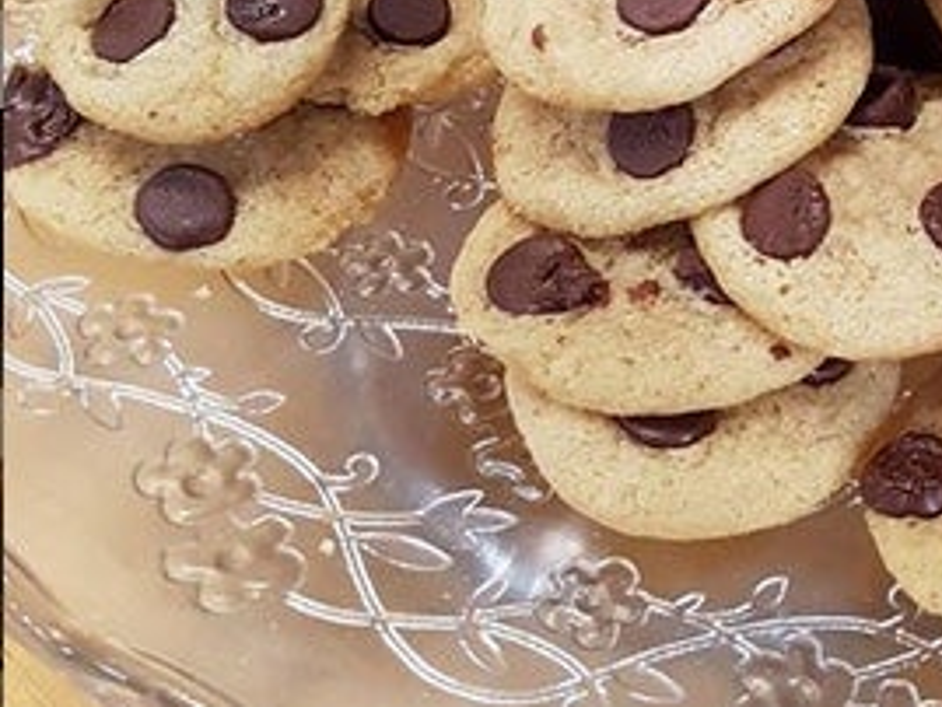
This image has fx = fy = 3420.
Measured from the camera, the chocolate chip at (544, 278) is 478mm away.
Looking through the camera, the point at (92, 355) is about 492mm away.
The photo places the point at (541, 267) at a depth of 479mm.
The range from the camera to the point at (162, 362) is 494mm.
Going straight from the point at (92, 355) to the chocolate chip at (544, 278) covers 69mm.
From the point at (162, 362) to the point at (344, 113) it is 45mm.
